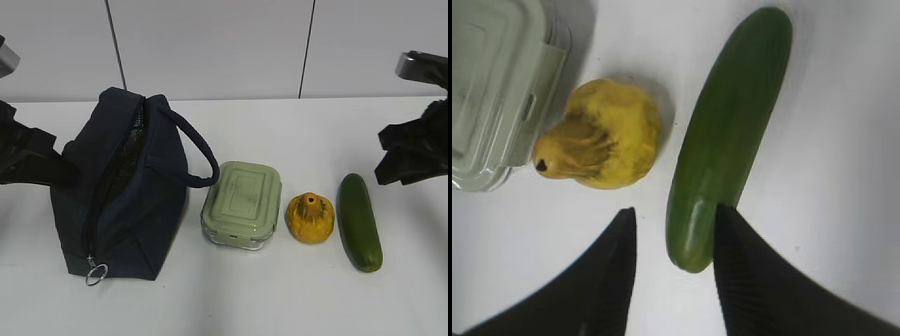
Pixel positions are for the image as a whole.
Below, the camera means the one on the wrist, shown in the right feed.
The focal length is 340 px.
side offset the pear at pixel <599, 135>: Left by 41 mm
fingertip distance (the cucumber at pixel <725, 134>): 101 mm
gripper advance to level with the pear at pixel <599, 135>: 87 mm
